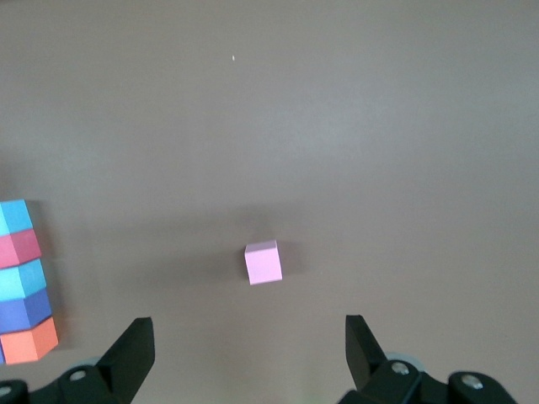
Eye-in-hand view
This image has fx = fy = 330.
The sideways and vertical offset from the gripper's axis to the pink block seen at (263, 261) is 0.1 cm left and 9.5 cm down.
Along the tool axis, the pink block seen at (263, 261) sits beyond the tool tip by 42.1 cm.
